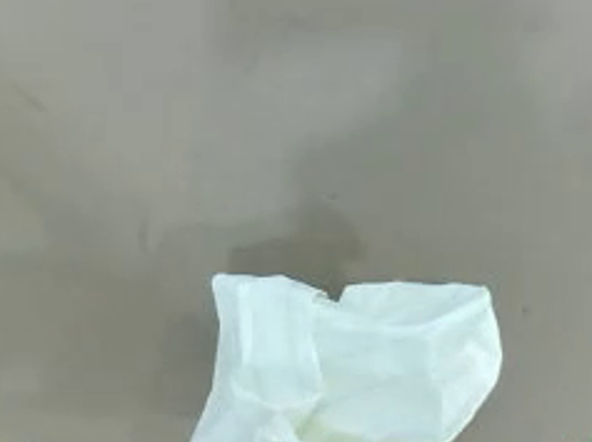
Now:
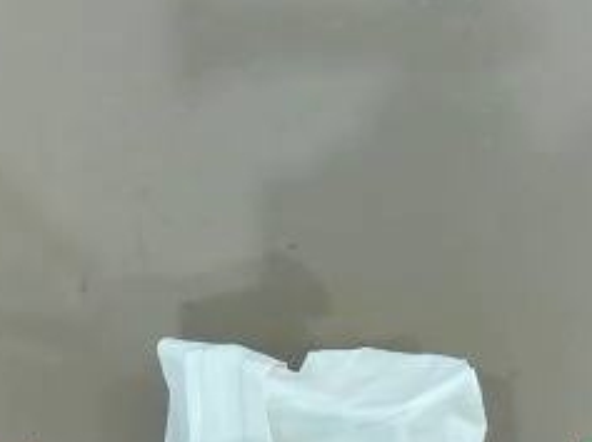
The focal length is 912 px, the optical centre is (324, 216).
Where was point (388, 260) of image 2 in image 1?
[413, 211]
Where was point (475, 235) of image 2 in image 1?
[489, 190]
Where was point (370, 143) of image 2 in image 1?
[398, 108]
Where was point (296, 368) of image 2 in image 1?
[335, 298]
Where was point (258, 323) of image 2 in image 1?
[300, 264]
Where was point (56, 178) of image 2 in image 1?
[120, 137]
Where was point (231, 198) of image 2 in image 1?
[275, 155]
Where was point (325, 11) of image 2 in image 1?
out of view
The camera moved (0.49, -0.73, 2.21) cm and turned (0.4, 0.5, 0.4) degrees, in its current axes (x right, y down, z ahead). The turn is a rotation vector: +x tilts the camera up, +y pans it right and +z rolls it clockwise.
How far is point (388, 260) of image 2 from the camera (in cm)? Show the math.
Match in image 1: (413, 211)
Lens distortion: small
With the camera's turn undone = (413, 211) rotated by (-0.4, -0.5, -0.4) degrees = (405, 217)
Parallax in y = 217 - 260 = -43 px
Pixels from centre = 217 - 216 = 1 px
Depth = (focal length * move down - pixels from centre * move ahead) / parallax = (912 * (-0.73) - 1 * 2.21) / (-43) = (-665.76 - 2.21) / (-43) = -667.97 / (-43) = 15.5 cm
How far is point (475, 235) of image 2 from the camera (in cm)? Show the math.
Match in image 1: (489, 190)
Lens distortion: small
With the camera's turn undone = (489, 190) rotated by (-0.4, -0.5, -0.4) degrees = (481, 195)
Parallax in y = 195 - 235 = -40 px
Pixels from centre = 195 - 216 = -21 px
Depth = (focal length * move down - pixels from centre * move ahead) / parallax = (912 * (-0.73) - (-21) * 2.21) / (-40) = (-665.76 - (-46.41)) / (-40) = -619.35 / (-40) = 15.5 cm
